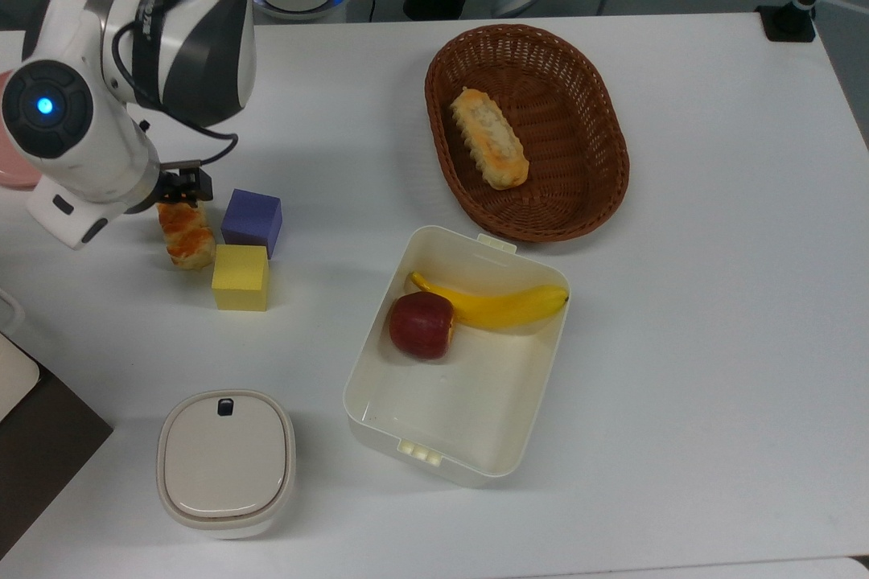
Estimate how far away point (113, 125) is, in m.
0.56
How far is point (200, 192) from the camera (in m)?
0.79
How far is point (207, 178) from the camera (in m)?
0.82
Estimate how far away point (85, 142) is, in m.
0.54
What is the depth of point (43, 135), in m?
0.53
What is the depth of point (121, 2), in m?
0.57
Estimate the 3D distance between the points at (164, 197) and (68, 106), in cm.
26.9
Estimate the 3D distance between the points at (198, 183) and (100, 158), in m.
0.22
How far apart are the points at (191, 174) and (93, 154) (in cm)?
22.5
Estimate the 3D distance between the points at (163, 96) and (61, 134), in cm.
9.6
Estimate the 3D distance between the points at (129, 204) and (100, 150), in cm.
13.7
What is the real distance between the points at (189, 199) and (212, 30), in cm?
28.6
